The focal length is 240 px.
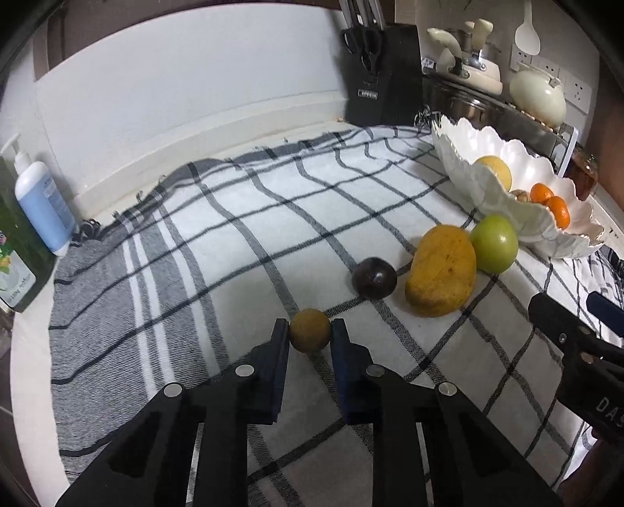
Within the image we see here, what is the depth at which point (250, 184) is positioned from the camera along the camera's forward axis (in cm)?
24.8

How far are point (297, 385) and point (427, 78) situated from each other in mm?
630

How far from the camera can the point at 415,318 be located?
0.478 feet

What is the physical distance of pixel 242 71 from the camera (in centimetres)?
26.9

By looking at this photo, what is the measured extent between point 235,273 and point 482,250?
0.629 ft

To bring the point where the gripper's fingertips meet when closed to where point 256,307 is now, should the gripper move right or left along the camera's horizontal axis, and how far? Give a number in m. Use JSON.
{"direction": "left", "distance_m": 0.035}

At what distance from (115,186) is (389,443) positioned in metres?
0.393

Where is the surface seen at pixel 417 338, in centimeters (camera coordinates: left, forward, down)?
(-6.9, 13.7, 4.7)

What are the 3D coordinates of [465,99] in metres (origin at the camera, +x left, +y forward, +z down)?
(-0.342, 0.345, -0.361)

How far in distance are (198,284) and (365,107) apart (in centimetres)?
40.0

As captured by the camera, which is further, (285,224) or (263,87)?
(263,87)

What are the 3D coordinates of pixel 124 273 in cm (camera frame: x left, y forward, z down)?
(16.9, 17.3, 0.8)

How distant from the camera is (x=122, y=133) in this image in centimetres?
22.0

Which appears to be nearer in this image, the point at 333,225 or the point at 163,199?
the point at 333,225

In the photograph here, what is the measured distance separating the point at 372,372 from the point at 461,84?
0.586 meters

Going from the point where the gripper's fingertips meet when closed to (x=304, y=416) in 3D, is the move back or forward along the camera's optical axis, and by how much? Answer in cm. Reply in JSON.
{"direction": "back", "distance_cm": 2.1}

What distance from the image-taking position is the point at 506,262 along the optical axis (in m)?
0.143

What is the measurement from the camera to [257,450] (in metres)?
0.096

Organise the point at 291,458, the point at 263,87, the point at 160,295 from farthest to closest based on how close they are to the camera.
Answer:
the point at 263,87 → the point at 160,295 → the point at 291,458

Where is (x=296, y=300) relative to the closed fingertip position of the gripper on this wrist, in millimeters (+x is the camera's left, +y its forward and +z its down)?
(8, 27, -11)

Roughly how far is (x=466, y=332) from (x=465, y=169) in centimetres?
15.3

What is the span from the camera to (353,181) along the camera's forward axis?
0.254 m

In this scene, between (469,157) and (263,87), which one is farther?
(263,87)

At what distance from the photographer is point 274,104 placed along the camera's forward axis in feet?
1.106

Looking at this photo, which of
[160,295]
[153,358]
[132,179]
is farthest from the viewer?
[132,179]

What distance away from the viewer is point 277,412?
65mm

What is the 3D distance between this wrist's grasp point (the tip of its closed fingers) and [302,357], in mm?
19
